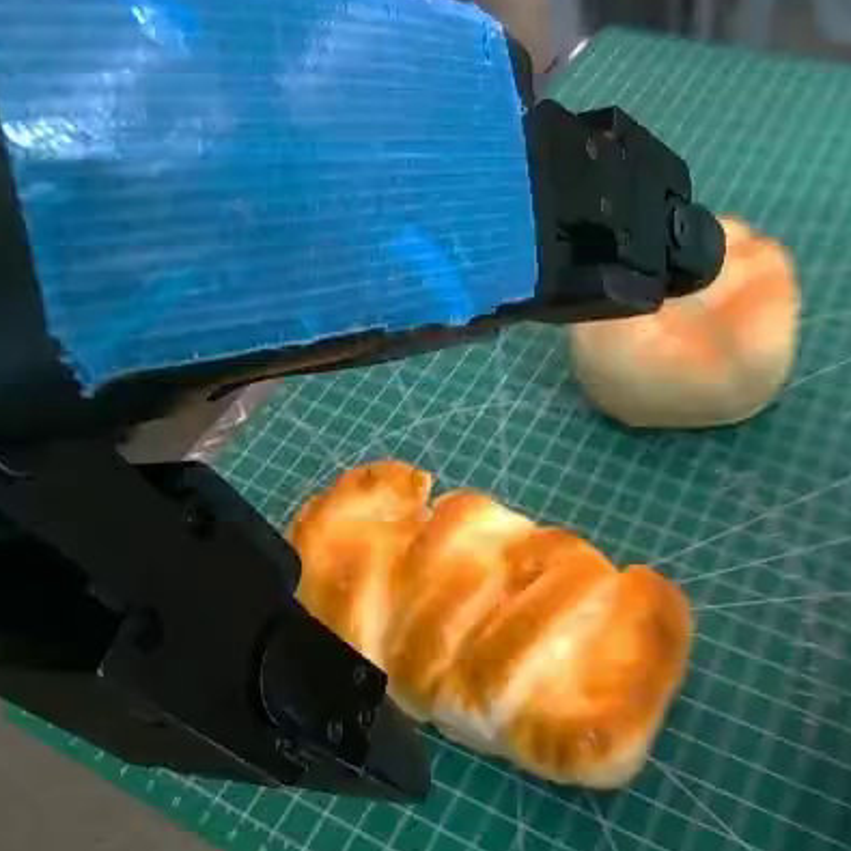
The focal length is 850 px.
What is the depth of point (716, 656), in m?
0.23
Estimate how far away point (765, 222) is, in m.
0.35
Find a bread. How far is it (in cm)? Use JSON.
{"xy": [507, 634], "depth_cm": 19.3}
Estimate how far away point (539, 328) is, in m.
0.32
